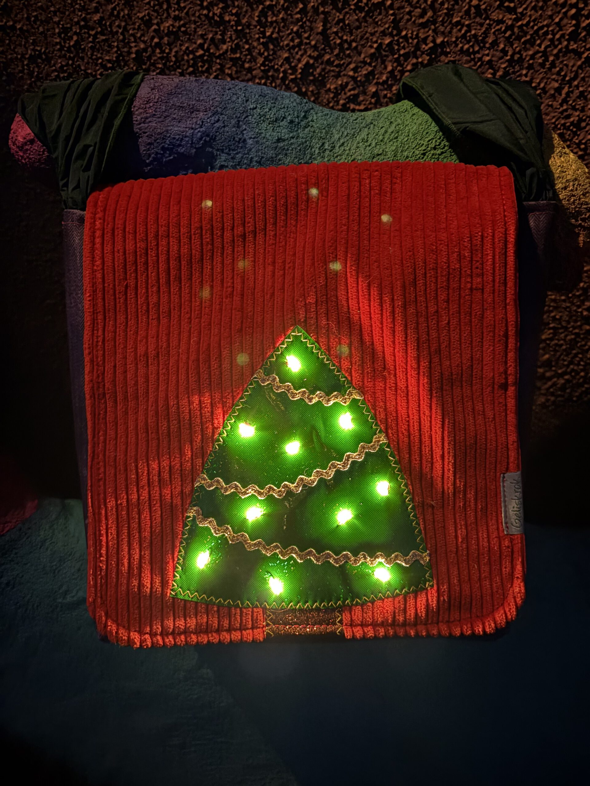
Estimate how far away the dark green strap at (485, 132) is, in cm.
45.0
